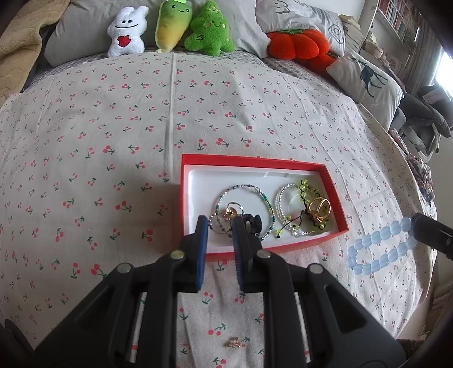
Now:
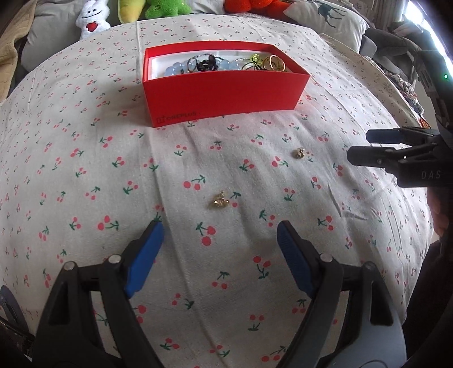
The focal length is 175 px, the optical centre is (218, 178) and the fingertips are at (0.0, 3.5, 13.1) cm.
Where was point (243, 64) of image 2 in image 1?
[289, 195]
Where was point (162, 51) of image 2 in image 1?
[200, 159]
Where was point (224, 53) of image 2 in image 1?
[273, 173]
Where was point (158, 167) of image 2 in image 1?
[188, 318]
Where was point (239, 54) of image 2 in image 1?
[286, 176]
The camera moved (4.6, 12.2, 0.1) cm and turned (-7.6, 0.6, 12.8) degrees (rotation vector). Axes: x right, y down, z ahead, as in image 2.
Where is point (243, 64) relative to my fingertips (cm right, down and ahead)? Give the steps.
In image 1: (289, 195)
Lens distortion: too large to triangulate
Depth by eye ≈ 18.3 cm
Right of the camera ≈ 3.0 cm
Down from the camera ≈ -14.3 cm
Offset = (right, down, depth) − fingertips = (3.0, -14.3, 18.3) − (0.0, 3.5, 13.1) = (3.0, -17.8, 5.2) cm
Would the fingertips close on that exact spot? no
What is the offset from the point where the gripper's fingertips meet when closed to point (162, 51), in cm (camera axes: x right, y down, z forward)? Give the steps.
In image 1: (200, 159)
Lens distortion: too large to triangulate
Depth by eye ≈ 16.4 cm
Right of the camera ≈ -6.9 cm
Down from the camera ≈ -15.6 cm
Offset = (right, down, depth) − fingertips = (-6.9, -15.6, 16.4) − (0.0, 3.5, 13.1) = (-6.9, -19.1, 3.3) cm
Would the fingertips close on that exact spot? no
